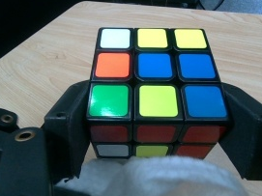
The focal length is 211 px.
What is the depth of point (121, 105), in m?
0.073
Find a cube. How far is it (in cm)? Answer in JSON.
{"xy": [157, 66], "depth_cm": 8.3}
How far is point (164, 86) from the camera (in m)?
0.077
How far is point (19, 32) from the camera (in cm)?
103.8
